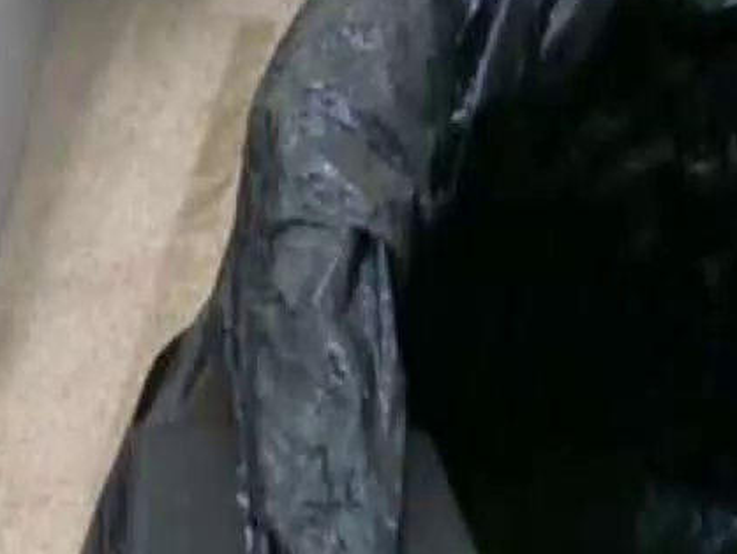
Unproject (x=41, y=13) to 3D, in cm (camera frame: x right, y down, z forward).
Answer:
(-36.6, -22.4, 95.3)

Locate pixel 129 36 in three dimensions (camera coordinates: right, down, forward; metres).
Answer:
(-0.268, -0.203, 0.971)

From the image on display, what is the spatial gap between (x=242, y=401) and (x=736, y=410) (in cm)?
14.0

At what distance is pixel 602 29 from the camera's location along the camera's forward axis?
163 mm

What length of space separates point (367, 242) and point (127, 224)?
65.3cm

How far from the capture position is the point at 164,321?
2.135 feet

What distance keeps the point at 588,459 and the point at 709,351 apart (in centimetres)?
3.0

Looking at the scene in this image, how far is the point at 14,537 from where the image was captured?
1.708 ft

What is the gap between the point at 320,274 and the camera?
0.116 m

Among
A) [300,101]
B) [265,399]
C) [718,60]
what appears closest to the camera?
[265,399]

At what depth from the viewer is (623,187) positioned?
186mm

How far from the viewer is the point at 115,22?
3.269 ft

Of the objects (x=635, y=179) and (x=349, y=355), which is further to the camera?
(x=635, y=179)

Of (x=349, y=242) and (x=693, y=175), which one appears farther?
(x=693, y=175)

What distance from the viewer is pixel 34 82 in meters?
0.895

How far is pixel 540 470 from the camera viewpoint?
208mm

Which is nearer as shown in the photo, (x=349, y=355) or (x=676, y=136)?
(x=349, y=355)

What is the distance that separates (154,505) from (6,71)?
2.483ft

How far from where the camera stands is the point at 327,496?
100 millimetres

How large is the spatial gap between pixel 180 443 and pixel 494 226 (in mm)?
81

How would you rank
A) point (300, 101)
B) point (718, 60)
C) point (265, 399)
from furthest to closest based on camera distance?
1. point (718, 60)
2. point (300, 101)
3. point (265, 399)

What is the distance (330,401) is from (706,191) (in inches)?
4.43

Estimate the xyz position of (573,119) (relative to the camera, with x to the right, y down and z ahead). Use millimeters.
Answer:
(36, -21, 171)
